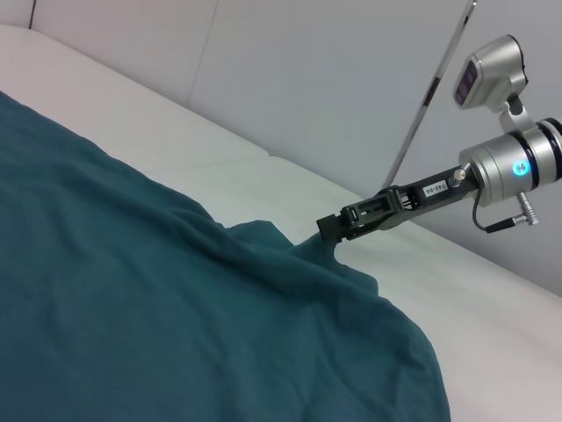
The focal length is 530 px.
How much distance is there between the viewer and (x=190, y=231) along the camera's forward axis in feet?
1.523

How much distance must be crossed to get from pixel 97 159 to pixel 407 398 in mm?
380

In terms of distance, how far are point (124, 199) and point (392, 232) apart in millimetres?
379

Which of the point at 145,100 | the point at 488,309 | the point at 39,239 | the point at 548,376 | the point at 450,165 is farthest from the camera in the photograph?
the point at 145,100

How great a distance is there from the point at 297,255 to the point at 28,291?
8.88 inches

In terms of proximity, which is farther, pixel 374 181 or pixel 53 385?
pixel 374 181

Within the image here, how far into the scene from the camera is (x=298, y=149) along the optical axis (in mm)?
881

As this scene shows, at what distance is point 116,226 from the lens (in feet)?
1.462

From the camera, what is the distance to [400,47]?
2.546 feet

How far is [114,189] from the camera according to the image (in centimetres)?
49.7

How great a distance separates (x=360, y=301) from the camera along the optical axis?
0.437m

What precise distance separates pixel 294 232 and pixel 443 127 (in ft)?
1.046

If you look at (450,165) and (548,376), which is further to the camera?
(450,165)

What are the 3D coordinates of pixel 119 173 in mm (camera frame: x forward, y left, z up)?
(548, 158, 42)

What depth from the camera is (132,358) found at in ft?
1.017

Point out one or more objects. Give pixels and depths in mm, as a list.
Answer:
- grey wall [307,69]: 847 mm
- shirt [133,308]: 353 mm

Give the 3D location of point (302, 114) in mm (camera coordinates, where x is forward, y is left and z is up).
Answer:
(867, -44, 162)

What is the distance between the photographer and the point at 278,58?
86.6cm
